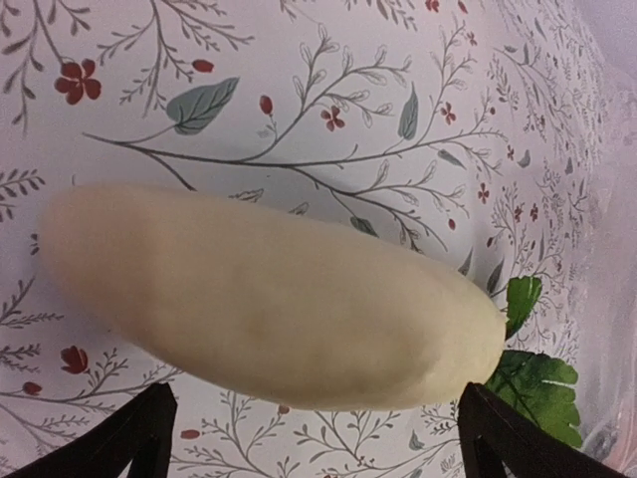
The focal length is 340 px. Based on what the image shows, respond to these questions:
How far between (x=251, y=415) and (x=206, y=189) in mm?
104

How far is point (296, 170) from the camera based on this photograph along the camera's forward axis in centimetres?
14.3

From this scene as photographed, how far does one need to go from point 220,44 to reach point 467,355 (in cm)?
16.0

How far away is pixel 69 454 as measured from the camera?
0.05 meters

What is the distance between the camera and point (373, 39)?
158 millimetres

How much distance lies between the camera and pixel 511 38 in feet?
0.77

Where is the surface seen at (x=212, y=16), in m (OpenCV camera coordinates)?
(-0.043, -0.091, 0.117)

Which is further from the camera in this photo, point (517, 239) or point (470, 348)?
point (517, 239)

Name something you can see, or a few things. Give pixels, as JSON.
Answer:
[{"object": "vegetable", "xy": [269, 309]}]

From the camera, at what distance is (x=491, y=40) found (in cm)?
21.6

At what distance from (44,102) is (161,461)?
0.13 m

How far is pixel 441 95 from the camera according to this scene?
0.19m

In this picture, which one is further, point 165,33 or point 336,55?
point 336,55

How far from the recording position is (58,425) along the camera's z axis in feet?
0.32

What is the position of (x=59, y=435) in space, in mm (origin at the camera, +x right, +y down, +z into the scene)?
(-108, 84, 97)

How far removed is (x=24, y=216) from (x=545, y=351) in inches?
18.11

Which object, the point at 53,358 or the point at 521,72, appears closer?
the point at 53,358

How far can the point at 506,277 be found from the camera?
24.2 cm
